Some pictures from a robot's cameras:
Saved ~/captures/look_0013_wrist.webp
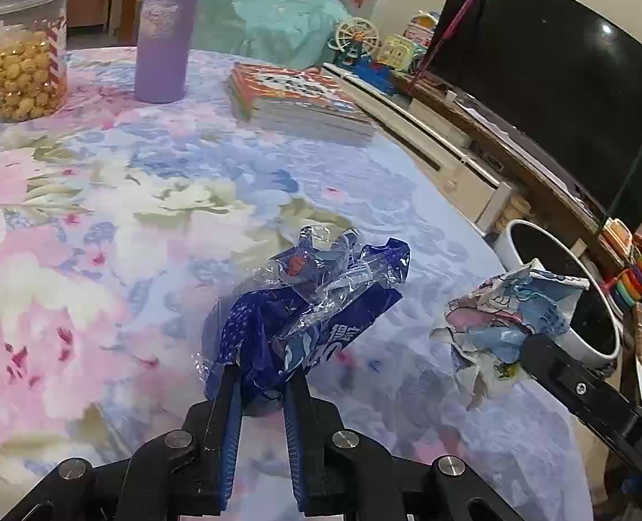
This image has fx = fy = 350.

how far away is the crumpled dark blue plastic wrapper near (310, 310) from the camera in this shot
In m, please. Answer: 0.115 m or so.
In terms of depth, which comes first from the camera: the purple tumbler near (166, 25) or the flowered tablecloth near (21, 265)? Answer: The flowered tablecloth, I think.
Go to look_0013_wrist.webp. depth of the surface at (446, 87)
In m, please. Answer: The surface at (446, 87) sits about 1.397 m away.
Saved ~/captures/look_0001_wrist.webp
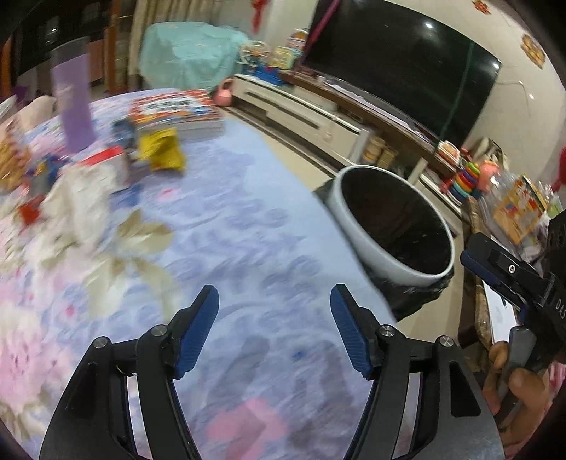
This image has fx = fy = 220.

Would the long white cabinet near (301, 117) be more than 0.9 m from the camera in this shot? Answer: Yes.
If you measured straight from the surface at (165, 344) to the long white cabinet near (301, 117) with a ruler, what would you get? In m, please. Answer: Approximately 1.405 m.
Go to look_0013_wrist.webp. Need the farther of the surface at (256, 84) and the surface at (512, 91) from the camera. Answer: I'd go with the surface at (512, 91).
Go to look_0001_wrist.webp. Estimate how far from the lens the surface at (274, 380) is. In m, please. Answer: Its depth is about 0.127 m.
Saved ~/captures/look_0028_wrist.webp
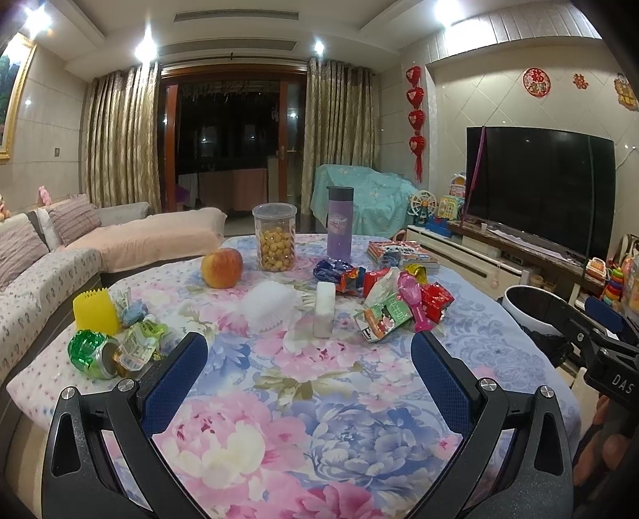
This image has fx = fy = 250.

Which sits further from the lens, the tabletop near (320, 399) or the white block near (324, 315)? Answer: The white block is farther.
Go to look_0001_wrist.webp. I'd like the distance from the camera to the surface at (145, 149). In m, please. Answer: About 0.206 m.
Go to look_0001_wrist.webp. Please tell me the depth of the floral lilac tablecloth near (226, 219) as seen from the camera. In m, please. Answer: 0.205 m.
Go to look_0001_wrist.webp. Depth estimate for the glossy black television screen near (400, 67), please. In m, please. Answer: It's about 0.785 m away.
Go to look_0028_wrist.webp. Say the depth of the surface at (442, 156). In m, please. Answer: That's 1.866 m.
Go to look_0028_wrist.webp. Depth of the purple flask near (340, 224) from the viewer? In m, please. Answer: 0.573 m from the camera.
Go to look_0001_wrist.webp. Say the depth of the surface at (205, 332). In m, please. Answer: About 0.092 m from the camera.
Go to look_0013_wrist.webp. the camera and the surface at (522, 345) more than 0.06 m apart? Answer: Yes.
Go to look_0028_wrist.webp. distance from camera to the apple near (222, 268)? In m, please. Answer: Close to 0.459 m.
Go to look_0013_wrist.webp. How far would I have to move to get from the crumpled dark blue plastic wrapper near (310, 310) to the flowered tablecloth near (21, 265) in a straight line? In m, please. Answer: They're about 0.163 m apart.
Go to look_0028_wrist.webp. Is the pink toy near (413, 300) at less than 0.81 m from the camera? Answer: Yes.
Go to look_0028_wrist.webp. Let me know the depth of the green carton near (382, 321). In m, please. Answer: Looks like 0.324 m.
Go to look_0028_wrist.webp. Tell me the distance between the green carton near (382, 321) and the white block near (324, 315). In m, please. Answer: Close to 0.081 m.
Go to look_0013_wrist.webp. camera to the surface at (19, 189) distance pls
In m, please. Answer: 0.177 m or so.
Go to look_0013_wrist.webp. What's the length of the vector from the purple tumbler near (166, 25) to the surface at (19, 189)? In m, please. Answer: roughly 0.225 m
